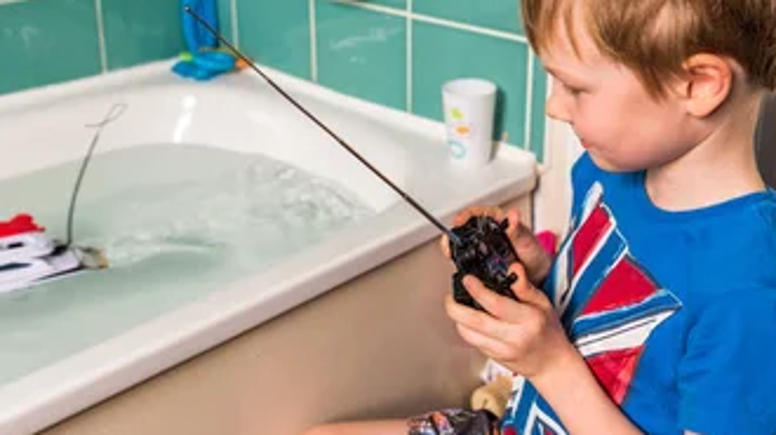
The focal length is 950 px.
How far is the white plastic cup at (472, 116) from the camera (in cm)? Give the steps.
Endpoints: (469, 77), (469, 166)
Physical size ≈ 12.2 cm
Apparent size = 166 - 77 = 89 px
Depth = focal length × physical size / apparent size = 950 × 12.2 / 89 = 130.2 cm
